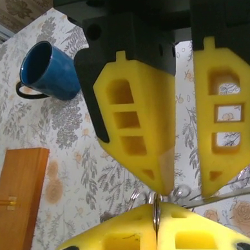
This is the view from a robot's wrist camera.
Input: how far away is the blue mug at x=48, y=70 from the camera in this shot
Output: 17.2 in
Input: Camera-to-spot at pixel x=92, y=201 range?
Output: 16.0 in
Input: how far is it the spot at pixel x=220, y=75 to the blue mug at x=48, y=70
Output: 15.6 in
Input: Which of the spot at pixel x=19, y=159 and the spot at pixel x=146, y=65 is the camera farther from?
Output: the spot at pixel x=19, y=159
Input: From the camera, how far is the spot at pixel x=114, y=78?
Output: 3.7 in
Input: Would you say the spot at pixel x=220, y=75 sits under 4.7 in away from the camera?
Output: yes
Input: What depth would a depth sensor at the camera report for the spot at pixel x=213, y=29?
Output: 2.9 in
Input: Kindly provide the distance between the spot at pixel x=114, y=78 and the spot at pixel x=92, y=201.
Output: 13.6 in
